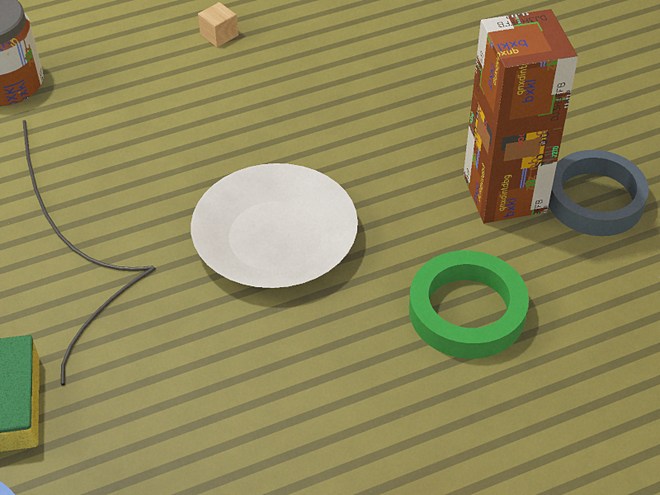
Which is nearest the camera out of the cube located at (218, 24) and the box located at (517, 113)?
box
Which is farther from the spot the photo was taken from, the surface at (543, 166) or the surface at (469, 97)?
surface at (469, 97)
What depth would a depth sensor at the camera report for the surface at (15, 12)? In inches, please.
48.6
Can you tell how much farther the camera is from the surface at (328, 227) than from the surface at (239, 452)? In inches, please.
6.2
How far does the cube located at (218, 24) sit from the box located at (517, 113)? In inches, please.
16.8
